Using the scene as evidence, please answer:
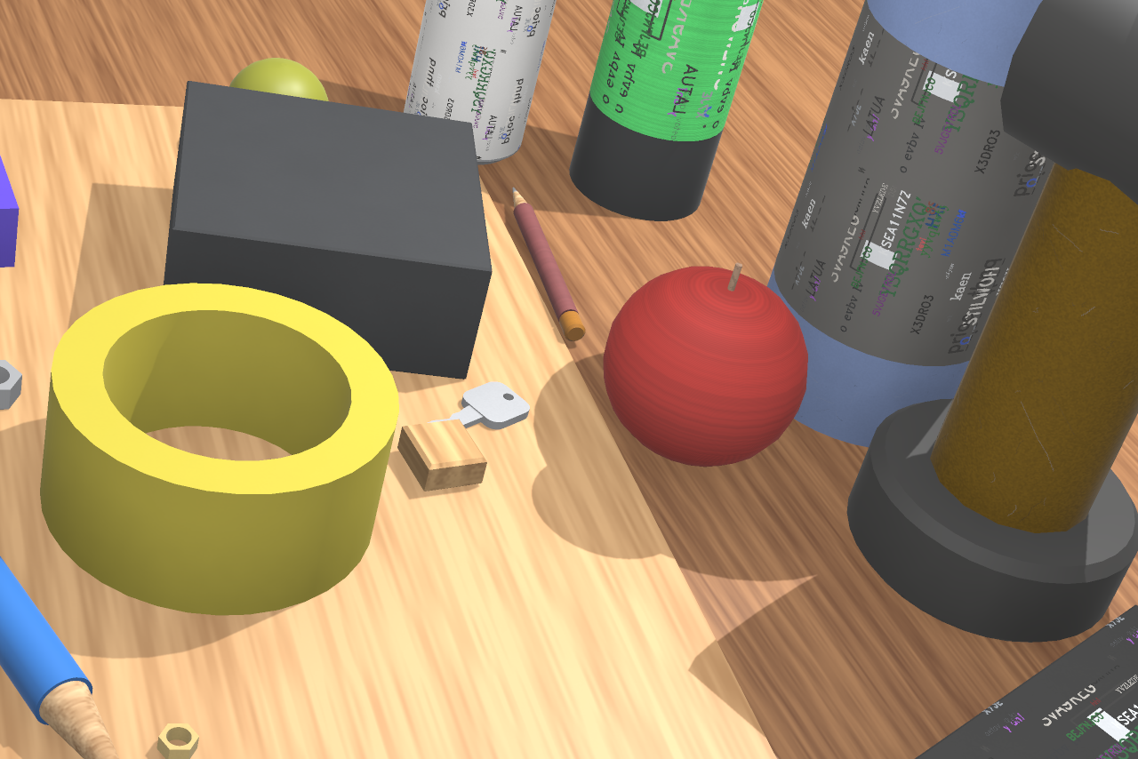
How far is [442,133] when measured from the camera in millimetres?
755

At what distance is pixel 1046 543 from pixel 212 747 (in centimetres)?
28.7

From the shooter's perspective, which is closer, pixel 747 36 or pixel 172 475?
pixel 172 475

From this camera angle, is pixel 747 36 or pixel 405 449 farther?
pixel 747 36

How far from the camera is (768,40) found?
102.1cm

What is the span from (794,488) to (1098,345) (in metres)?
0.14

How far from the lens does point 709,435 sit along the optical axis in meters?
0.67

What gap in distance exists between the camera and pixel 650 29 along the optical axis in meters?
0.79

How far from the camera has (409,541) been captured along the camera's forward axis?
0.64 meters

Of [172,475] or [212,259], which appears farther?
[212,259]

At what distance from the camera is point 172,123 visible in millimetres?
813

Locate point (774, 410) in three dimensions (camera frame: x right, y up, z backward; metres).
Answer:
(0.071, -0.011, -0.671)

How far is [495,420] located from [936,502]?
6.13 inches

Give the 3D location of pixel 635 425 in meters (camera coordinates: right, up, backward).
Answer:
(0.023, -0.016, -0.680)

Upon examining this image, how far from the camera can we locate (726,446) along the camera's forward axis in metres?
0.67

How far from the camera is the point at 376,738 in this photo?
1.846ft

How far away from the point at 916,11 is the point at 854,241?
88mm
